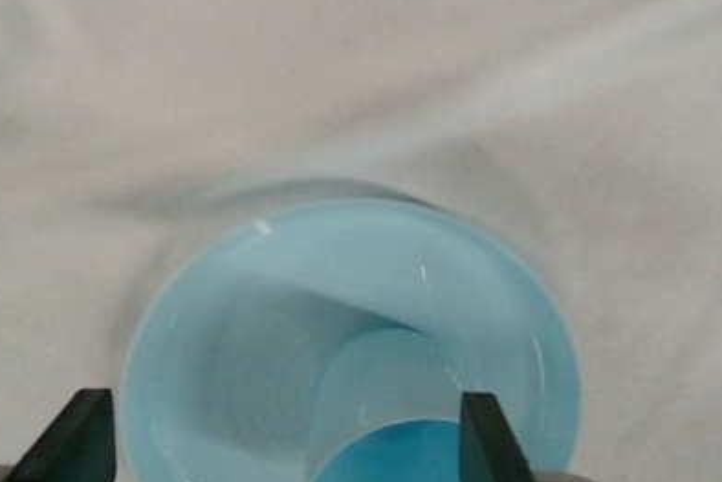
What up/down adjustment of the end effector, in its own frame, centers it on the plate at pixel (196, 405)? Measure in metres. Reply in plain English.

The gripper's vertical error to the plate at pixel (196, 405), expressed in its own frame, is 0.05 m down.

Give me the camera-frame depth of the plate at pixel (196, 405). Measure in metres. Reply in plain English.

Looking through the camera, the plate at pixel (196, 405) is about 0.30 m away.

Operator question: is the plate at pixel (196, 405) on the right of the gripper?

No

